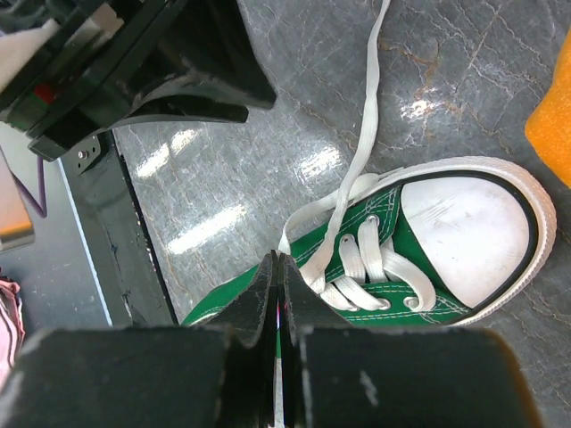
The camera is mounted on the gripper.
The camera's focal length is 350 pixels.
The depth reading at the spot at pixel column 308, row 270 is 7.6 in.
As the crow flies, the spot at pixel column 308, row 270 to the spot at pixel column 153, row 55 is 5.0 in.
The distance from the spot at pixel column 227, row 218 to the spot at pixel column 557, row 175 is 9.1 in.
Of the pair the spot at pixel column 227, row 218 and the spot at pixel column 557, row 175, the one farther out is the spot at pixel column 227, row 218.
